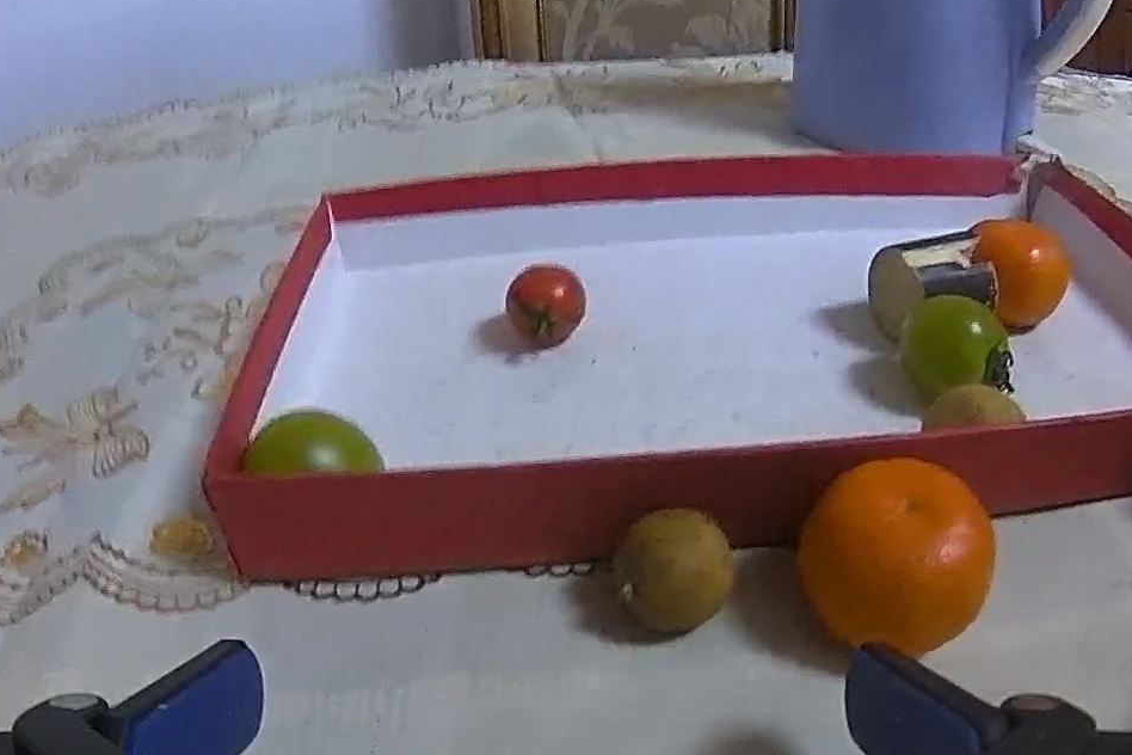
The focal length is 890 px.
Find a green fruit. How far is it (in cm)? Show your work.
Position in the image: (305, 439)
Opposite edges: (249, 443), (370, 440)
Size in the image = √((370 - 249)² + (443 - 440)²) = 121 px
Physical size ≈ 3.0 cm
Depth = focal length × physical size / size in the image = 890 × 3.0 / 121 = 22.1 cm
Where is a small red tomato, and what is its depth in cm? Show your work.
Position in the image: (543, 299)
Opposite edges: (518, 330), (574, 274)
Size in the image = √((574 - 518)² + (330 - 274)²) = 79 px
Physical size ≈ 2.6 cm
Depth = focal length × physical size / size in the image = 890 × 2.6 / 79 = 29.3 cm
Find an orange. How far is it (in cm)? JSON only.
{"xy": [894, 546], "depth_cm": 16.8}
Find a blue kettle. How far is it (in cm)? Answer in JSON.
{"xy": [922, 40], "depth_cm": 40.7}
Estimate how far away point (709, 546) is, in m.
0.187
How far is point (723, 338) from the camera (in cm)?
29.2
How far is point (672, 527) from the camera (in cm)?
18.9
